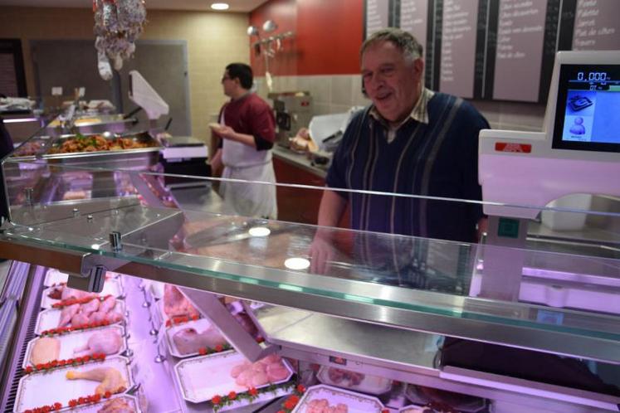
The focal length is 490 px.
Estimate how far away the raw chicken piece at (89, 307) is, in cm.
223.4
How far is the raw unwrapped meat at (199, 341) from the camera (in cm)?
198.7
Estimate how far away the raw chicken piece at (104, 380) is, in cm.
179.7
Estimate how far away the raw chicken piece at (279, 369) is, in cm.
171.8
